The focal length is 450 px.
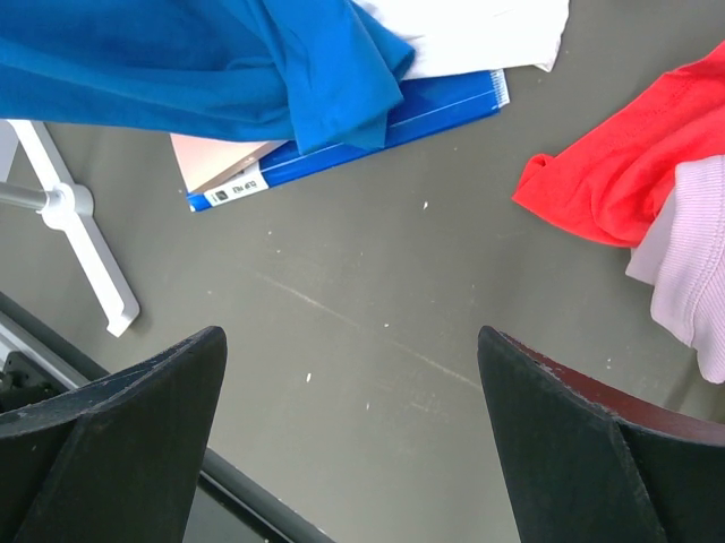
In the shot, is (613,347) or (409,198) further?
(409,198)

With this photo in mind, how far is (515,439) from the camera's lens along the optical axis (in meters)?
0.113

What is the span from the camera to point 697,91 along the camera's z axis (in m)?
0.273

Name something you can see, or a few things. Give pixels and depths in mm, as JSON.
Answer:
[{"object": "red garment", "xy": [617, 164], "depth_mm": 306}]

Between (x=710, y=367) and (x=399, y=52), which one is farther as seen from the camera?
(x=399, y=52)

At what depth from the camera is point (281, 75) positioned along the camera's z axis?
1.139 feet

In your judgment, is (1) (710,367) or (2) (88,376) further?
(2) (88,376)

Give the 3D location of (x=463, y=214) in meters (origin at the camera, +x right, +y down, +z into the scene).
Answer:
(0.083, -0.050, 0.362)

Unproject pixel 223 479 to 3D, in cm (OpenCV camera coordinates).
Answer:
(-14.0, 20.6, 44.5)

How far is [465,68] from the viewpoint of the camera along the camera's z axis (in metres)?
0.351

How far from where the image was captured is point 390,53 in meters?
0.341

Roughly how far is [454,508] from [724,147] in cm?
30.4

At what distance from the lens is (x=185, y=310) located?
471mm

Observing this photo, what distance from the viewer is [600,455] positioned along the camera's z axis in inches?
2.93

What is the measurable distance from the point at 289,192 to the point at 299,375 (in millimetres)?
173

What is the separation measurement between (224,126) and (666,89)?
321 millimetres

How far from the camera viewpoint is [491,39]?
338mm

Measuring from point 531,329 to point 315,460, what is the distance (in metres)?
0.222
